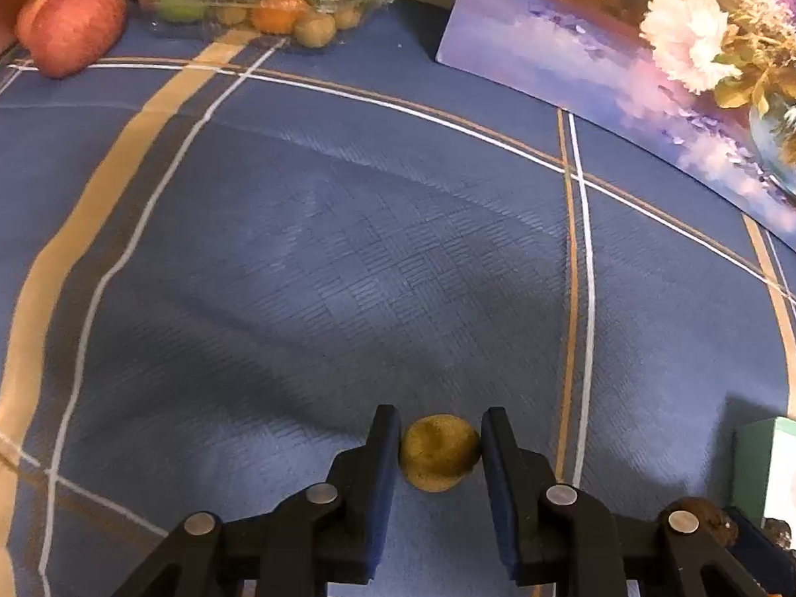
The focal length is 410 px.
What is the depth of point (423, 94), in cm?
21.2
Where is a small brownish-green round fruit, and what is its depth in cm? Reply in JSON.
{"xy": [441, 445], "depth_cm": 11.0}
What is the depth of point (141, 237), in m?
0.136
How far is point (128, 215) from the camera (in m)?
0.137
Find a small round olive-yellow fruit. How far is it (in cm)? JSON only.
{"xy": [317, 28], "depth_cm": 19.4}
